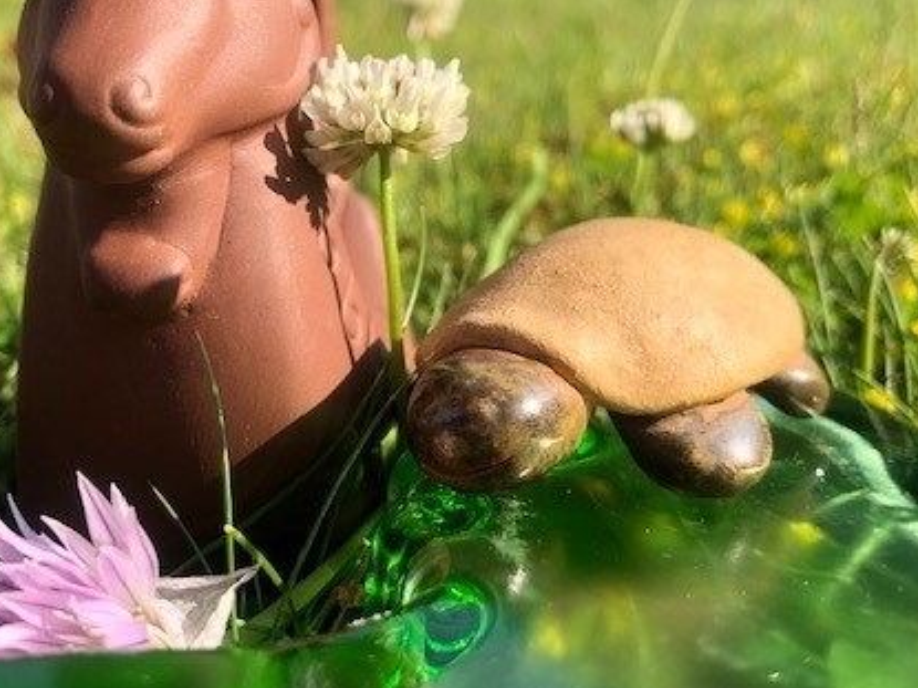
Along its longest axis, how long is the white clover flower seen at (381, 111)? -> Around 1.9 cm.
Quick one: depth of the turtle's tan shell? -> Around 24.2 cm.
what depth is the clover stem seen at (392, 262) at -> Around 26.9 cm.
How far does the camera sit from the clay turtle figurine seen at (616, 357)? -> Around 23.9 cm.
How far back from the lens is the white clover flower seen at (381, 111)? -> Around 25.7 cm.
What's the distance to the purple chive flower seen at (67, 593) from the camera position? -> Around 22.6 cm.
